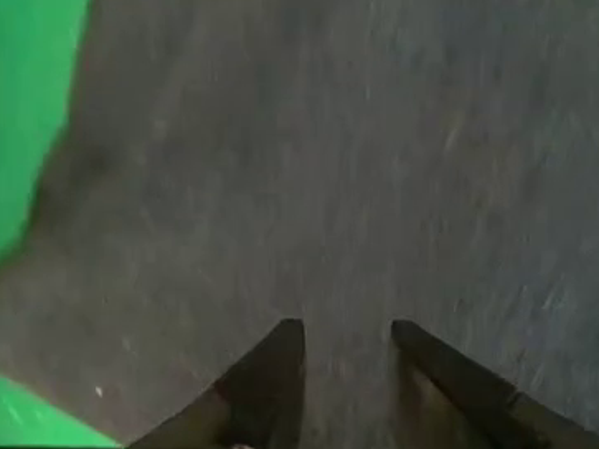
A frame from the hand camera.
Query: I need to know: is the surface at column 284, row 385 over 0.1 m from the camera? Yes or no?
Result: No.
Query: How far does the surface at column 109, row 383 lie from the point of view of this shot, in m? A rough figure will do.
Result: Approximately 0.16 m.
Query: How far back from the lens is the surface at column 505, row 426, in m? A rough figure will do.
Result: Approximately 0.06 m.
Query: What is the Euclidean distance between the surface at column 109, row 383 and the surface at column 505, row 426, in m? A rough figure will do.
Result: Approximately 0.13 m.
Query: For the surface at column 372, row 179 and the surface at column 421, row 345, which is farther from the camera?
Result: The surface at column 372, row 179.
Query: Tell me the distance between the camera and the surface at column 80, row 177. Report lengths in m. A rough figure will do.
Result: Approximately 0.16 m.
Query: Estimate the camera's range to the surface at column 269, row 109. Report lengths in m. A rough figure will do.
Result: Approximately 0.15 m.
